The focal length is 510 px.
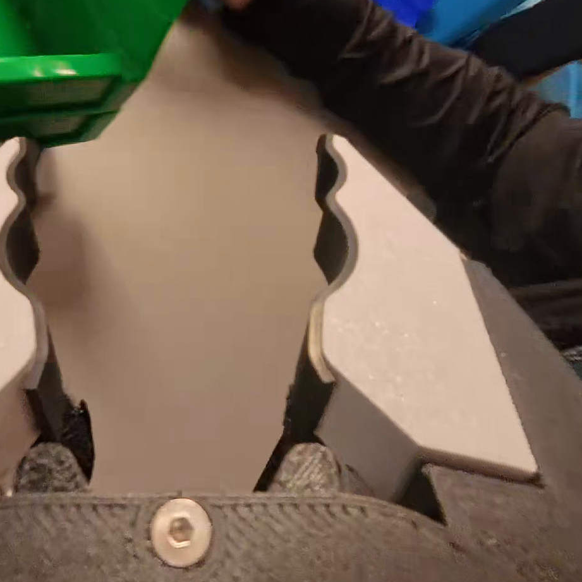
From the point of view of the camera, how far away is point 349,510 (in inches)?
2.36

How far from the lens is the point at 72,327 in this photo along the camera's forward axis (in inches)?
8.88

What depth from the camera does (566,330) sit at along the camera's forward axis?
40.5 cm

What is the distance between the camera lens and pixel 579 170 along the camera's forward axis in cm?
44.9

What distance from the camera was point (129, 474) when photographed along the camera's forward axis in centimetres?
22.6

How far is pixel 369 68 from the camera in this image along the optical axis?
423 millimetres

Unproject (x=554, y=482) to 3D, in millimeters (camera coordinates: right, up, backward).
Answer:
(28, -20, -72)

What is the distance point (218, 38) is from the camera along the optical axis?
37.7 cm

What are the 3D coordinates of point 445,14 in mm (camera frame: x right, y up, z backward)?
(237, 450, -815)

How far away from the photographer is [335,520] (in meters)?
0.06

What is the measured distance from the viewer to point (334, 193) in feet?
0.36
